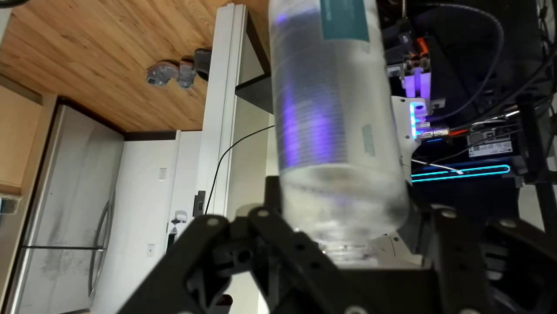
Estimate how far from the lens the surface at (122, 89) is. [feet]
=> ~8.4 feet
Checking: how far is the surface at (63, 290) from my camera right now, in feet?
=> ~8.9 feet
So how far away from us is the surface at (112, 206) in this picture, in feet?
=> ~10.7 feet
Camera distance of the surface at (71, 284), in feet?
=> ~9.1 feet
